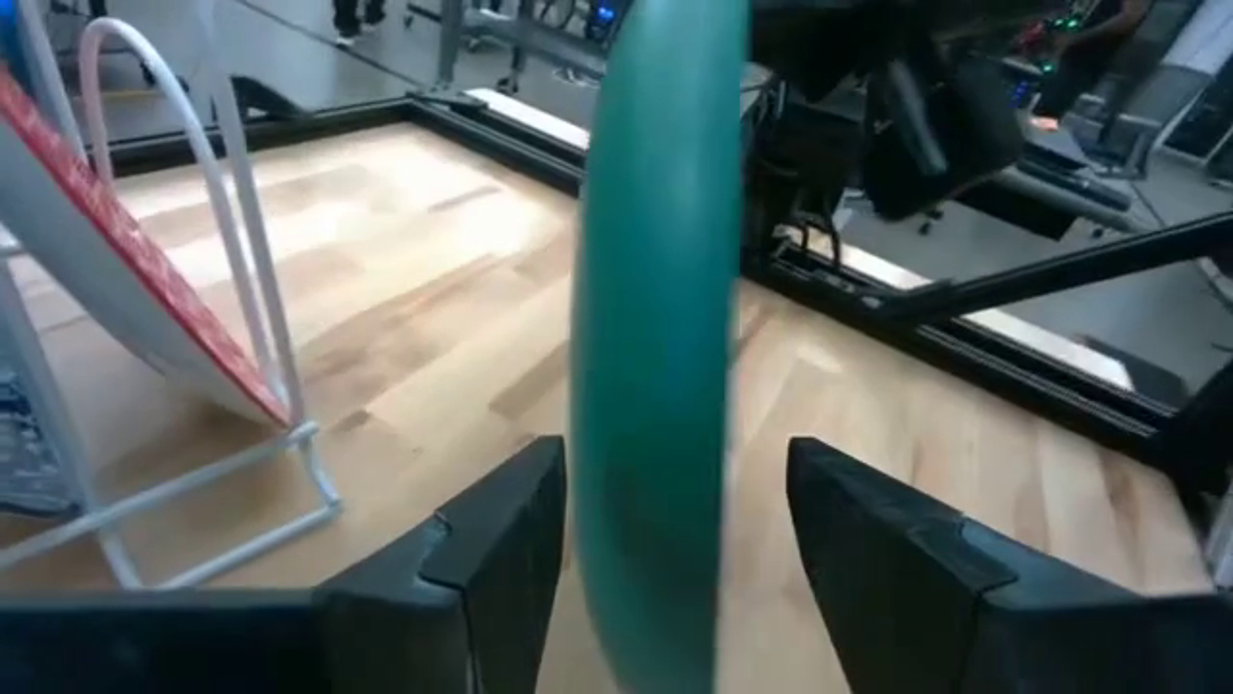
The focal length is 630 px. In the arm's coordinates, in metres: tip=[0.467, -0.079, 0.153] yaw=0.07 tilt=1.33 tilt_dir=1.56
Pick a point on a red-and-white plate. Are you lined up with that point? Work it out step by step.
Red-and-white plate: pixel (91, 257)
Where the gripper would land if lowered straight down: below the picture
Offset right in the picture ≈ -0.139 m
Offset up in the picture ≈ 0.061 m
Picture right, in the arm's axes = (cos(yaw), sin(yaw)) = (cos(0.07), sin(0.07)) = (0.998, 0.070)
Picture up, in the arm's axes = (-sin(yaw), cos(yaw)) = (-0.070, 0.998)
Move = offset right × picture right + offset up × picture up = -0.139 × (0.998, 0.070) + 0.061 × (-0.070, 0.998) = (-0.143, 0.051) m
Goal = tip + move = (0.467, -0.079) + (-0.143, 0.051) = (0.324, -0.028) m
Length of the move = √((-0.143)² + 0.051²) = 0.152 m
Lined up (within 0.02 m)? 0.152 ≥ 0.02, so no
